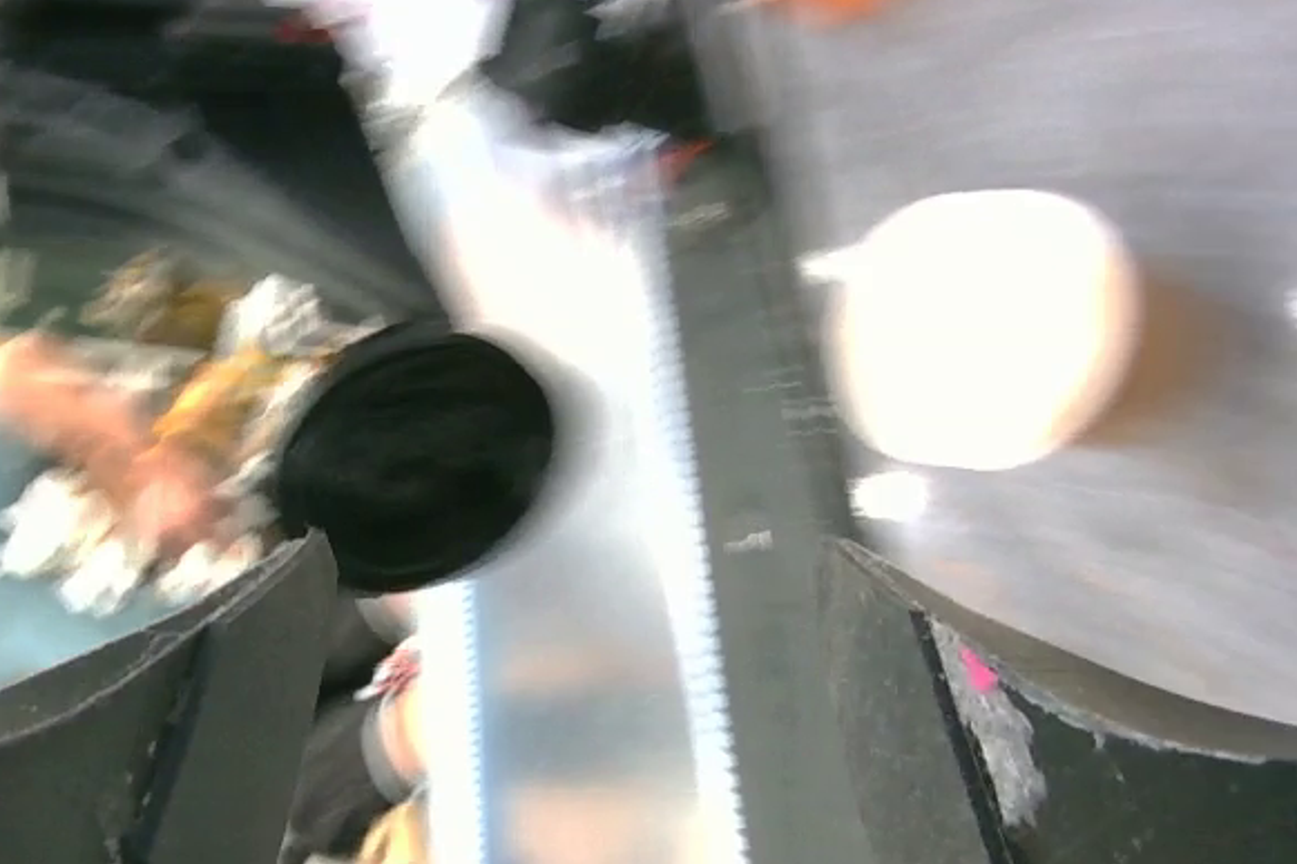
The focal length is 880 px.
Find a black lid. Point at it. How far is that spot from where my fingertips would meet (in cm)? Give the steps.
Where the fingertips would meet: at (571, 559), depth ≈ 14.9 cm
Black lid: at (416, 458), depth ≈ 23.2 cm
Forward = object depth - fingertip depth = 23.2 - 14.9 = 8.3 cm
Right of the fingertips ≈ -4.2 cm
Down from the fingertips ≈ -1.5 cm
Total distance = √(forward² + right² + down²) = √(8.3² + (-4.2)² + (-1.5)²) = 9.4 cm
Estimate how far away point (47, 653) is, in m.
0.895
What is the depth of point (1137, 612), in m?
0.312
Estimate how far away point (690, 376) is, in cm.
53.7
